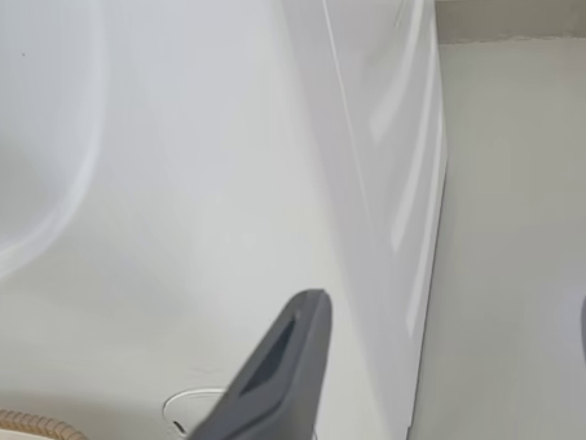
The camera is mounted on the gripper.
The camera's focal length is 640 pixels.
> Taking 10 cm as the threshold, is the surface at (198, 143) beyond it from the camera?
Yes.
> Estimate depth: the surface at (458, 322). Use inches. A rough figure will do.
It's 23 in away.
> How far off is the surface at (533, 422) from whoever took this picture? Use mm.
Looks like 488 mm.
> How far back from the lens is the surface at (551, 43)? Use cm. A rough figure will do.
Maybe 90 cm.
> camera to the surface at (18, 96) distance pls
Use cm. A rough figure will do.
The depth is 32 cm.
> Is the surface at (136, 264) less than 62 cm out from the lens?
Yes.
